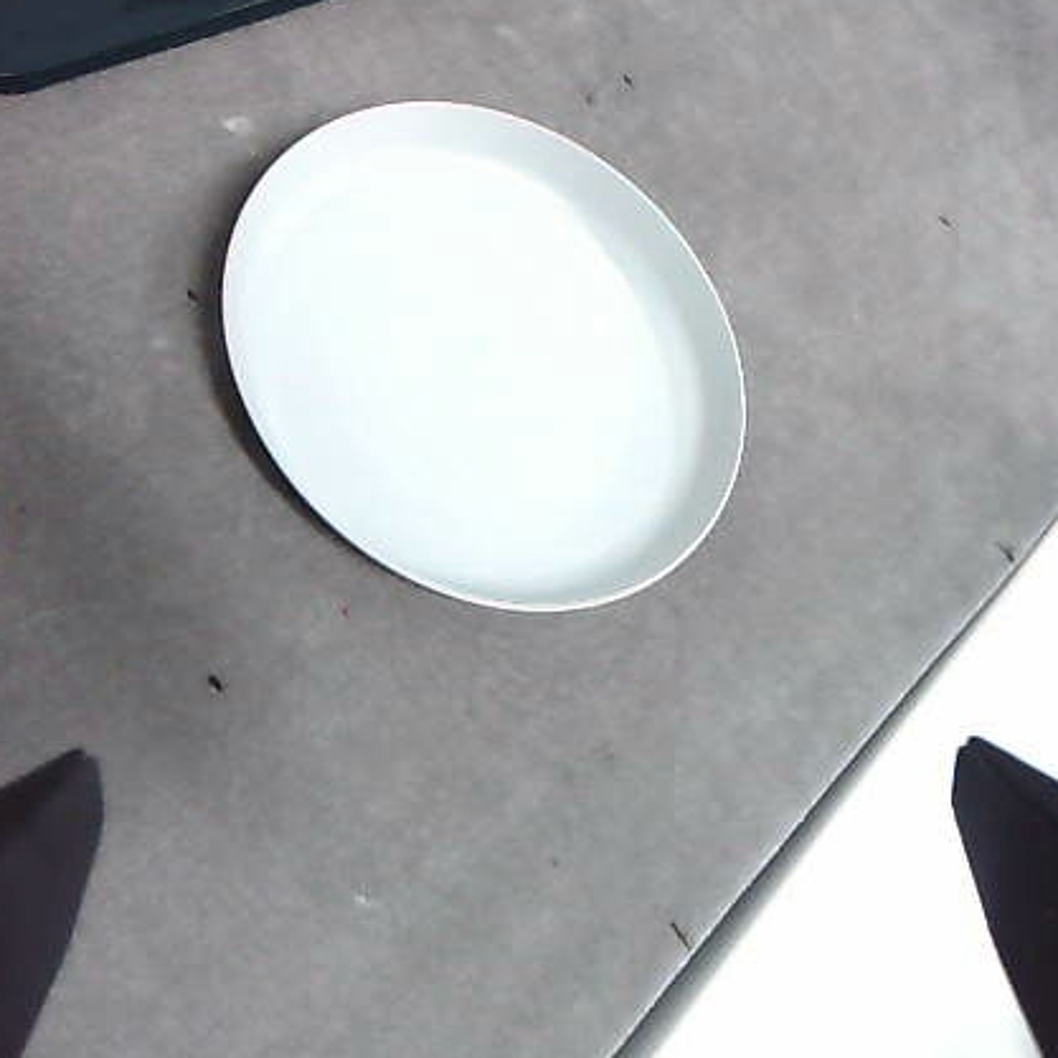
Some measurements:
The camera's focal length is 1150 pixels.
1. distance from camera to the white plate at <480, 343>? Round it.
Somewhere near 40 cm.
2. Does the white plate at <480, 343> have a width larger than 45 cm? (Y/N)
N
